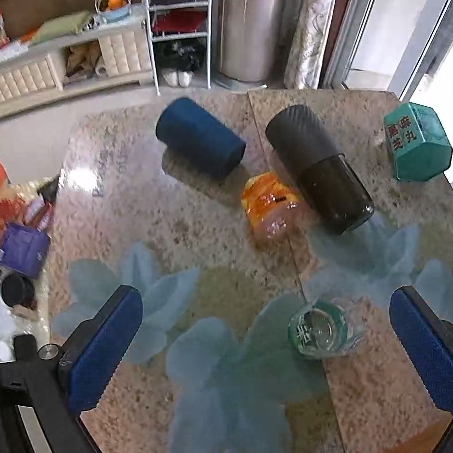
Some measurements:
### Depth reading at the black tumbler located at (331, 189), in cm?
35.2

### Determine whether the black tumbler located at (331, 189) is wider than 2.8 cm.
Yes.

